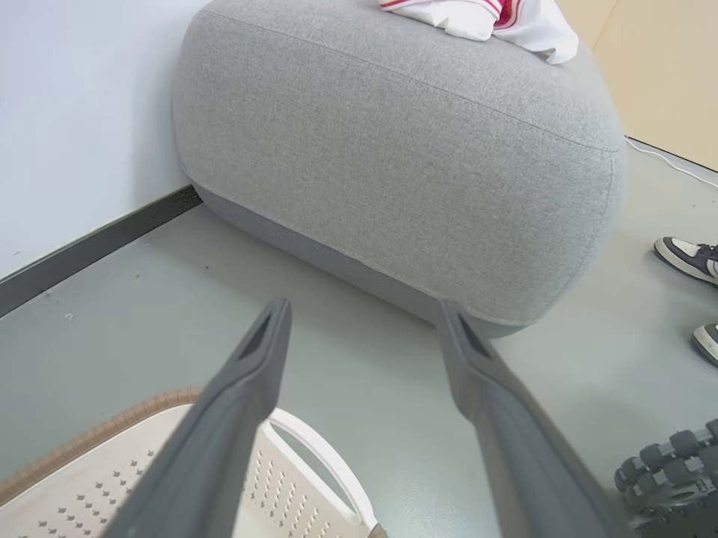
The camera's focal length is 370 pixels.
**Which one is more in the foreground, point x=65, y=302 or the grey seat @ x=401, y=157?**
grey seat @ x=401, y=157

**Could you check if point x=636, y=317 is closer to the camera than 31 cm? Answer yes or no.**
no

**From where this photo was taken, how far away is point x=254, y=203? [centimeters] Digits only.**
50.6

**Tell me the distance from the viewpoint to point x=667, y=406. [centimeters] Digits only.**
54.3

**Tell me how far into the scene point x=284, y=27 sits, measured from the camera. [centimeters] Digits only.**
38.7

**From where this photo was taken, how far away is point x=384, y=108? [centimeters] Digits only.**
36.1

**How far into the scene is point x=79, y=144, counting from the camera? [centimeters] Digits only.**
44.1

